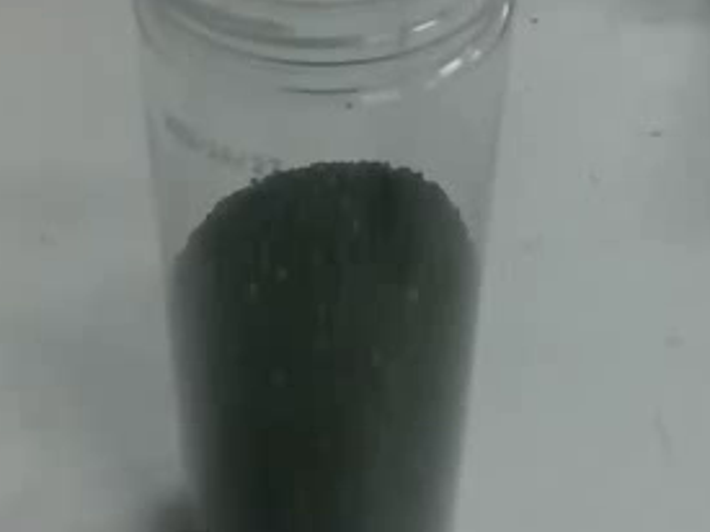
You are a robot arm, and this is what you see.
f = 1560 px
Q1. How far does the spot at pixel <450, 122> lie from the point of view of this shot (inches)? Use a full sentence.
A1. The distance from the camera to the spot at pixel <450, 122> is 10.2 inches.

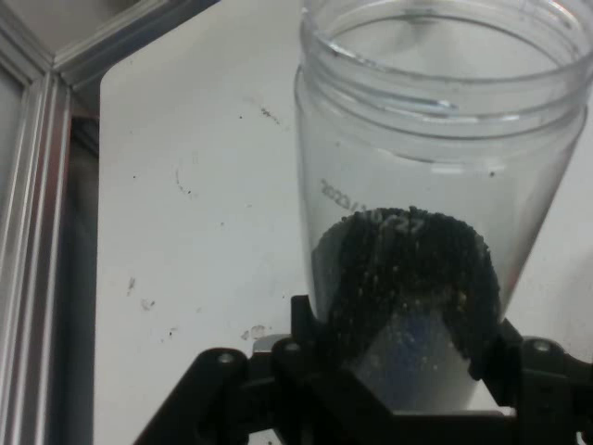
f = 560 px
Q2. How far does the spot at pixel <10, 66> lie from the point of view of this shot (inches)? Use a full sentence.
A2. The distance from the camera to the spot at pixel <10, 66> is 38.0 inches.

